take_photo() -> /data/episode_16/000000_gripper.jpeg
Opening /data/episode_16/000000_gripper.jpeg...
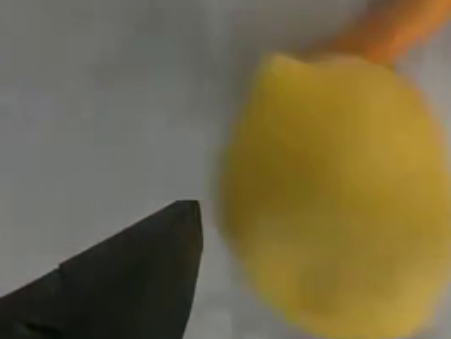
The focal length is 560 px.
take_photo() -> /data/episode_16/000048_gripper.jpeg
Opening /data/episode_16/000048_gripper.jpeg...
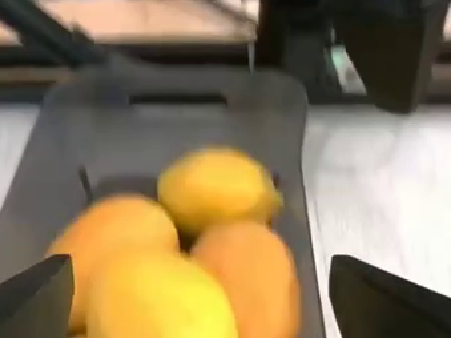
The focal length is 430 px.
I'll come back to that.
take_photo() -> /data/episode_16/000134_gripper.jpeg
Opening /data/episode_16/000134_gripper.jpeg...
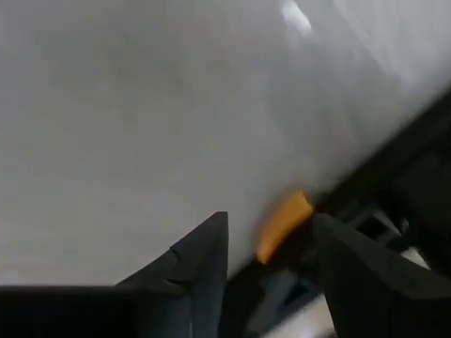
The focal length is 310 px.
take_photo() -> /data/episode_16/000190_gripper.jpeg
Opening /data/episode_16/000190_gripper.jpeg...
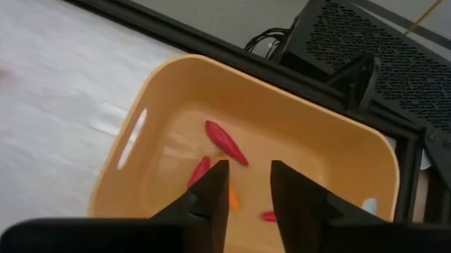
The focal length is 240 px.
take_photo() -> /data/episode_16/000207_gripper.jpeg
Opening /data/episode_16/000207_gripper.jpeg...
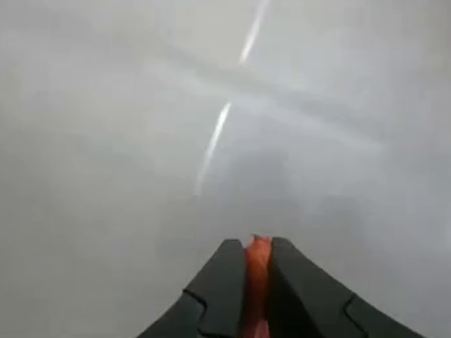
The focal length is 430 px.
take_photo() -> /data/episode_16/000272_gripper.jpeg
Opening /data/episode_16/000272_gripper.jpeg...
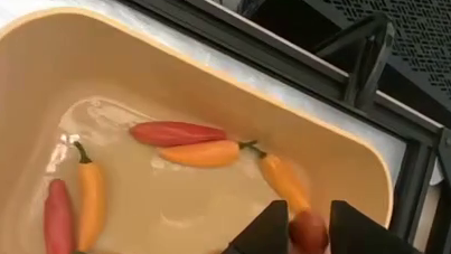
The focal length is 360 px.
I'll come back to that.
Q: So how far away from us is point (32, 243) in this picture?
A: About 21.8 centimetres.
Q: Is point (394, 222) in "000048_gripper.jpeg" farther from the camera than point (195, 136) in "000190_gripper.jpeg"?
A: Yep.
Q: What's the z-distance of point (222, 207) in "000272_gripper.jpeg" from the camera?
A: About 24.6 centimetres.
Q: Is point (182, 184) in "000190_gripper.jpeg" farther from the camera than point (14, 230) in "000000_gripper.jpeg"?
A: Yep.
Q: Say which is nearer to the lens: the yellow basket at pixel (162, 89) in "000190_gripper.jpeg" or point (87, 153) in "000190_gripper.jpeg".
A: The yellow basket at pixel (162, 89) in "000190_gripper.jpeg".
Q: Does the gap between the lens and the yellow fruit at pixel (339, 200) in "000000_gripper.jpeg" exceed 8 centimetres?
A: Yep.
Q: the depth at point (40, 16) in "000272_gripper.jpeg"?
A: About 15.3 centimetres.
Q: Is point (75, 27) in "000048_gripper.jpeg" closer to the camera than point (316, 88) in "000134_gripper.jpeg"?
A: Nope.
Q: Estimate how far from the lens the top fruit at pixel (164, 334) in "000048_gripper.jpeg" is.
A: About 13.5 centimetres.
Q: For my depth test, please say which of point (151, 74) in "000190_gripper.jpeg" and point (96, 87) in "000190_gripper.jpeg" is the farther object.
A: Point (96, 87) in "000190_gripper.jpeg".
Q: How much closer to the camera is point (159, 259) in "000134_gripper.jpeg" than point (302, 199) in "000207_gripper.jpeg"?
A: 13.6 centimetres.
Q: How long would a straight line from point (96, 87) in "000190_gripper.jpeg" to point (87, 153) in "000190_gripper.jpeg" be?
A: About 6.4 centimetres.
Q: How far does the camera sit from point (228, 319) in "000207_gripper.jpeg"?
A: About 6.5 centimetres.
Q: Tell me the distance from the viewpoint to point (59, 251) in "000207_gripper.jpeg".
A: About 21.4 centimetres.
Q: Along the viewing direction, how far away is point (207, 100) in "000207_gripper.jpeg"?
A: About 21.0 centimetres.
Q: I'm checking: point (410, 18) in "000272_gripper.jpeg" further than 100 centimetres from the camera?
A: Nope.
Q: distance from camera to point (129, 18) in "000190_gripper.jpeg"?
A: About 24.0 centimetres.
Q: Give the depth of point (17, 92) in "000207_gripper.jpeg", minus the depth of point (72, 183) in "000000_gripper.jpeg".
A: 6.2 centimetres.
